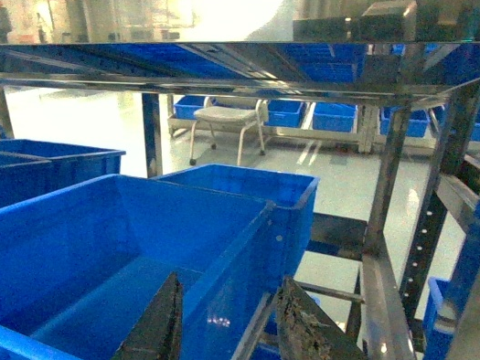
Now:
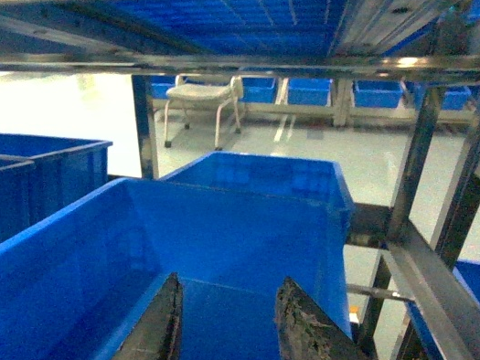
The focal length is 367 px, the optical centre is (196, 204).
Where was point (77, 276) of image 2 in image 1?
[64, 245]
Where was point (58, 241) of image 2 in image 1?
[50, 214]
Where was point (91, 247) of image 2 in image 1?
[79, 224]
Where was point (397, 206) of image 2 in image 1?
[372, 221]
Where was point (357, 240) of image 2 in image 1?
[336, 251]
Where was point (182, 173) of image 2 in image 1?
[172, 177]
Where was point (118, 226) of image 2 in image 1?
[106, 212]
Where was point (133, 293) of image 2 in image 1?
[113, 268]
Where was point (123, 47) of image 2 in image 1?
[103, 70]
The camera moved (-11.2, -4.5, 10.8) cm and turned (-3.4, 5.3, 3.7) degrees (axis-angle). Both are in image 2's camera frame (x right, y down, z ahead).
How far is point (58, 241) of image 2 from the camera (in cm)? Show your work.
Match in image 1: (50, 214)
Lens distortion: small
Corrected for the turn = (50, 214) rotated by (3.4, -5.3, -3.7) degrees = (9, 203)
Disparity in x = 9 - 58 = -49 px
Pixels from centre = 9 - 196 = -187 px
Depth = (focal length · move right - pixels from centre · move ahead) / disparity = (367 · (-11.2) - (-187) · 10.8) / (-49) = (-4110.4 - (-2019.6)) / (-49) = -2090.8 / (-49) = 42.7 cm
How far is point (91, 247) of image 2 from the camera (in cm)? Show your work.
Match in image 1: (79, 224)
Lens distortion: small
Corrected for the turn = (79, 224) rotated by (3.4, -5.3, -3.7) degrees = (42, 211)
Disparity in x = 42 - 91 = -49 px
Pixels from centre = 42 - 196 = -154 px
Depth = (focal length · move right - pixels from centre · move ahead) / disparity = (367 · (-11.2) - (-154) · 10.8) / (-49) = (-4110.4 - (-1663.2)) / (-49) = -2447.2 / (-49) = 49.9 cm
